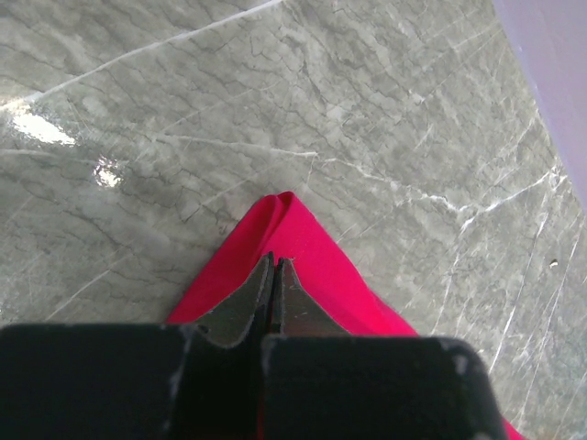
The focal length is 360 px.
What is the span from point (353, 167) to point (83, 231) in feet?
0.518

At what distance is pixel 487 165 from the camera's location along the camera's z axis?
31.8 cm

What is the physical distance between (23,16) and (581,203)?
552 millimetres

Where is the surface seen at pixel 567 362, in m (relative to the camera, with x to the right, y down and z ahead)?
(0.371, 0.189, 0.479)

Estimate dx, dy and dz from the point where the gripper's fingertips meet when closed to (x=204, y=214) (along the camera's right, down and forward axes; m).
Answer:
(-0.039, -0.021, 0.036)

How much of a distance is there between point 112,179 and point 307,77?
120 millimetres

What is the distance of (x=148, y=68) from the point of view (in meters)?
0.162

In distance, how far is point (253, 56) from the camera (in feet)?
0.618

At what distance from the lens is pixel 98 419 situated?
0.029 m

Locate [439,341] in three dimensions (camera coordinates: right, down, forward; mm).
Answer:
(14, 11, 33)

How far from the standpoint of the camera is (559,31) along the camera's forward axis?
0.292 m

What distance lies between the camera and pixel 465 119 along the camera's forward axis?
29.2 cm

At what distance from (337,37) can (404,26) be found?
0.061 meters

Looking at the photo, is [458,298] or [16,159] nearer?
[16,159]

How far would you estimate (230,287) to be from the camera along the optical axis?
0.186 meters

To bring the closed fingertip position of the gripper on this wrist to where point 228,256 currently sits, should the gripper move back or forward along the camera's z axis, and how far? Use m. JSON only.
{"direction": "forward", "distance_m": 0.042}

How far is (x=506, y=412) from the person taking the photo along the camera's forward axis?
39.9cm

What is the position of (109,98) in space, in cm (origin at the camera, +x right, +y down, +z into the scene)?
(-8.0, -5.4, 15.5)

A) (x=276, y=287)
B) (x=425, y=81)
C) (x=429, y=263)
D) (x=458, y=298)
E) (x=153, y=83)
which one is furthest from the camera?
(x=458, y=298)

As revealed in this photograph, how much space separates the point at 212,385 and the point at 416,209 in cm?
25.0

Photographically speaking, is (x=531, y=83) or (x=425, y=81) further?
(x=531, y=83)

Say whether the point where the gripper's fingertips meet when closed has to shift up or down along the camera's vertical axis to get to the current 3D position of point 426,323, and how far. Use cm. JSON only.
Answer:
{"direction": "down", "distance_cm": 6.7}

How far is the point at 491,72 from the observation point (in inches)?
11.95

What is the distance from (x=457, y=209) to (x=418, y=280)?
70mm

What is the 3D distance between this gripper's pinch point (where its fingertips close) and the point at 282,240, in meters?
0.060

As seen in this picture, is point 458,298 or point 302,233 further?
point 458,298

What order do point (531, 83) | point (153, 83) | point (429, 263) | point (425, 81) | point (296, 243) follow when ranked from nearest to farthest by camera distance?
point (153, 83) → point (296, 243) → point (425, 81) → point (429, 263) → point (531, 83)
